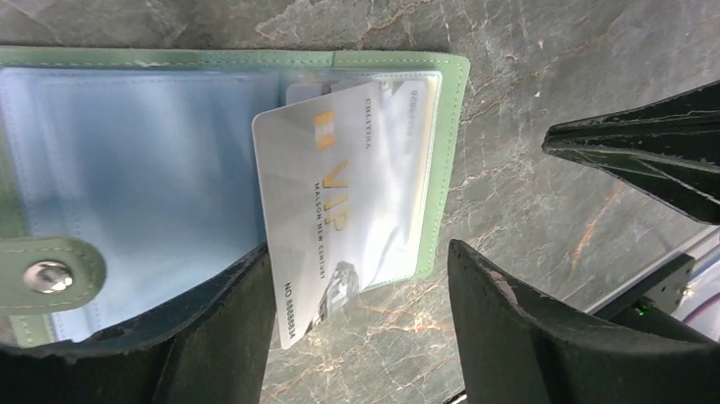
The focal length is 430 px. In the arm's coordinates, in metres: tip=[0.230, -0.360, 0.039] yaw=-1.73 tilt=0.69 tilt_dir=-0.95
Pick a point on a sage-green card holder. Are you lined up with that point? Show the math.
Sage-green card holder: pixel (98, 136)
Where the gripper would land, going straight down: (341, 231)
Gap right in the image ≈ -0.070 m
Gap up in the image ≈ 0.045 m
Image right, in the arm's axes = (cos(yaw), sin(yaw)) = (cos(-1.73), sin(-1.73)) = (-0.159, -0.987)
Image up, in the arm's axes = (-sin(yaw), cos(yaw)) = (0.987, -0.159)
Move = gap right × image right + gap up × image up = -0.070 × (-0.159, -0.987) + 0.045 × (0.987, -0.159) = (0.056, 0.062) m
New position = tip + move = (0.230, -0.360) + (0.056, 0.062) = (0.286, -0.298) m
Length of the move = √(0.056² + 0.062²) = 0.084 m
Lined up (within 0.02 m)? 0.084 ≥ 0.02, so no
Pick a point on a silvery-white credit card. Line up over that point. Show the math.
Silvery-white credit card: pixel (338, 144)
Where the gripper would land, going straight down: (341, 231)
Gap right in the image ≈ -0.001 m
Gap up in the image ≈ 0.035 m
Image right, in the arm's axes = (cos(yaw), sin(yaw)) = (cos(-1.73), sin(-1.73)) = (-0.159, -0.987)
Image up, in the arm's axes = (-sin(yaw), cos(yaw)) = (0.987, -0.159)
Move = gap right × image right + gap up × image up = -0.001 × (-0.159, -0.987) + 0.035 × (0.987, -0.159) = (0.035, -0.005) m
New position = tip + move = (0.230, -0.360) + (0.035, -0.005) = (0.265, -0.365) m
Length of the move = √(0.035² + (-0.005)²) = 0.035 m
Already lined up (within 0.02 m)? 0.035 ≥ 0.02, so no
